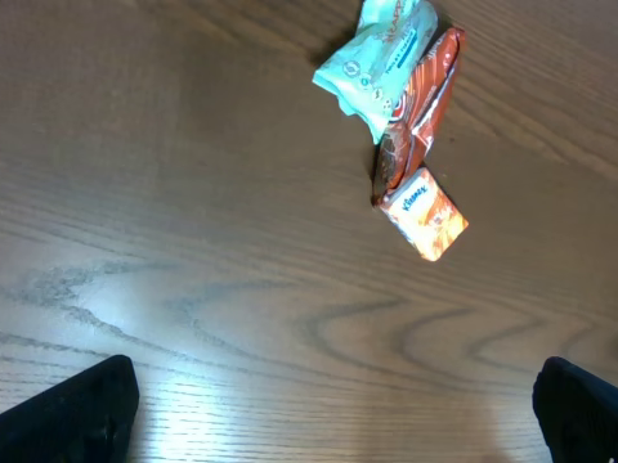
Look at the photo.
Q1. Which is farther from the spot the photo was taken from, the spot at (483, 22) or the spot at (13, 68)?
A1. spot at (483, 22)

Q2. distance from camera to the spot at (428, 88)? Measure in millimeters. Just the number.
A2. 356

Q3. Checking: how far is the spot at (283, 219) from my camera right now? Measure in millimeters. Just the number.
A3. 366

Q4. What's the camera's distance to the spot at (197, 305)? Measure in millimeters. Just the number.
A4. 354

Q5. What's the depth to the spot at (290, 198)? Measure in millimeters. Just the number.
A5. 365

